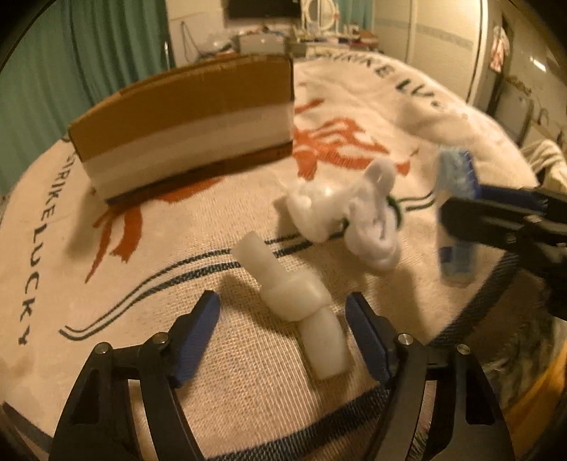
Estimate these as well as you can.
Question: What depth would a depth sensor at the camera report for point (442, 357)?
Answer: about 5.9 cm

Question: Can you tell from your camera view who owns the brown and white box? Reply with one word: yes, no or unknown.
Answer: Unknown

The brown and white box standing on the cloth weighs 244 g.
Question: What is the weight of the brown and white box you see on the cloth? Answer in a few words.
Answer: It weighs 244 g

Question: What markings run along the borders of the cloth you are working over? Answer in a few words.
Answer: Dark lettering and dark stripes

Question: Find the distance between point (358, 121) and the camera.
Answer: about 27.4 cm

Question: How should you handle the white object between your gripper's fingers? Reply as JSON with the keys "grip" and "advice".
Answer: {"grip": "gentle", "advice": "Close the fingers slowly around its thicker middle and lift straight up without dragging the cloth."}

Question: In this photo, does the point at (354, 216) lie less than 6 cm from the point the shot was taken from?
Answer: no

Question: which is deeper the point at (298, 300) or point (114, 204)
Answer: point (114, 204)

